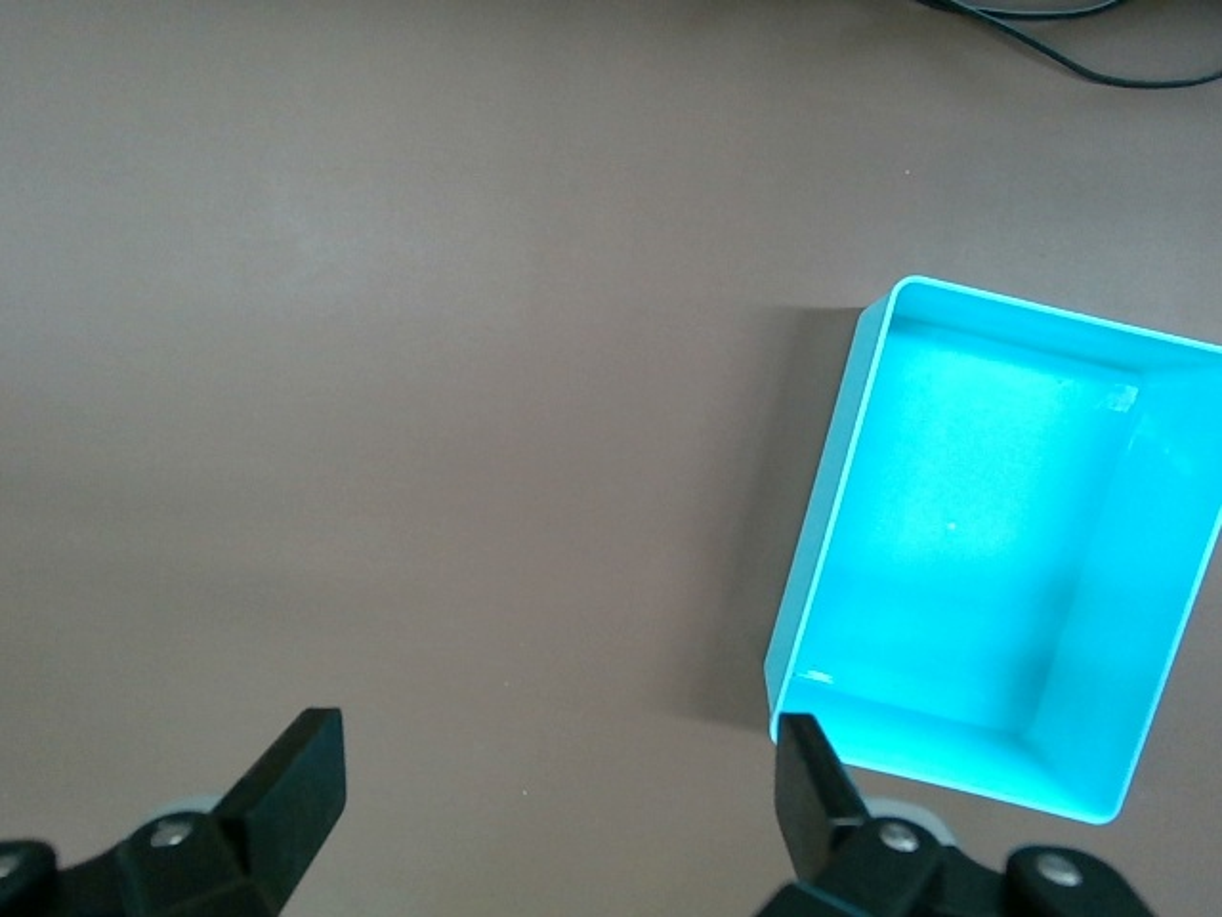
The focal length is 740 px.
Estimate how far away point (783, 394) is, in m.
0.567
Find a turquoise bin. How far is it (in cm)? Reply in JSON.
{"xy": [1007, 539], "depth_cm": 56.9}
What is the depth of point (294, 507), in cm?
59.4
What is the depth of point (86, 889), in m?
0.101
